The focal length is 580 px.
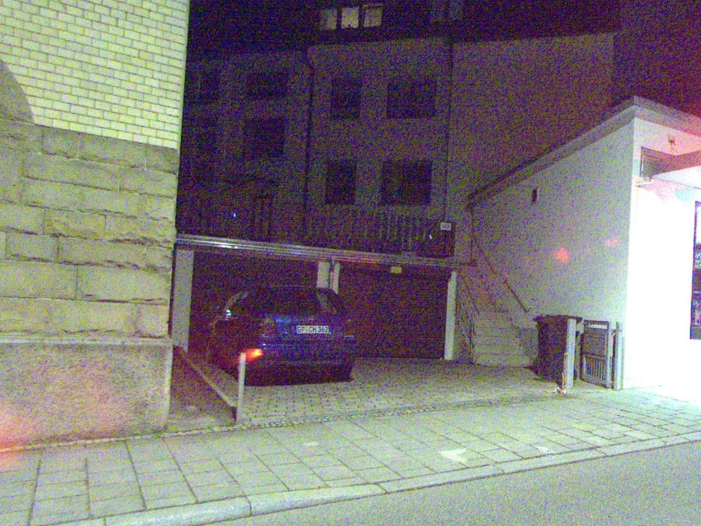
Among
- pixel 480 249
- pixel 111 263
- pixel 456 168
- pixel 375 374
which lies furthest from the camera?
pixel 456 168

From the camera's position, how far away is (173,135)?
20.7 feet

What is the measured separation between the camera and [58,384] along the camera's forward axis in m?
5.52

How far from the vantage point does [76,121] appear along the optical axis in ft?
18.7

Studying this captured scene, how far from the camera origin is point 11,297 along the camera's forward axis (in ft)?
18.0

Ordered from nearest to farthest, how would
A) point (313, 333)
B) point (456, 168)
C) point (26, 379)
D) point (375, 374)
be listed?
point (26, 379) → point (313, 333) → point (375, 374) → point (456, 168)

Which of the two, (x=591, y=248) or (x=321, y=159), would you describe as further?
(x=321, y=159)

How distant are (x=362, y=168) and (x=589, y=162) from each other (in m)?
10.2

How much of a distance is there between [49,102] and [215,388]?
11.9 ft

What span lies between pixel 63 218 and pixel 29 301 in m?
0.75

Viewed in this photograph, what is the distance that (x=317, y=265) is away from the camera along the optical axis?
42.7 ft

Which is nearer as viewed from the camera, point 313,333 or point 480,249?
point 313,333

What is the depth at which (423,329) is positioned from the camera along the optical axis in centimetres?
1344

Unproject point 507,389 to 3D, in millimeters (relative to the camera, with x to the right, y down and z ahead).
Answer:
(2215, 1712, 7951)

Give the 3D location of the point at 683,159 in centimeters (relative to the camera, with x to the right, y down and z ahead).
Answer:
(477, -144, 785)

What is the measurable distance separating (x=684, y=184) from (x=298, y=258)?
7.76 metres

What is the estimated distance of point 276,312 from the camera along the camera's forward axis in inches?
324

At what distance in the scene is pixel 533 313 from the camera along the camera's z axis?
38.4ft

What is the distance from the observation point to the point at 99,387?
18.6ft

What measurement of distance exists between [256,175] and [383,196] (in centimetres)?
429

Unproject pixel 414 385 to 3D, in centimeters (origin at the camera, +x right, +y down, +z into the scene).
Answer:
(92, 168, 820)

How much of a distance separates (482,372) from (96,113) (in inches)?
262

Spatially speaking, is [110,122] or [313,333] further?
[313,333]
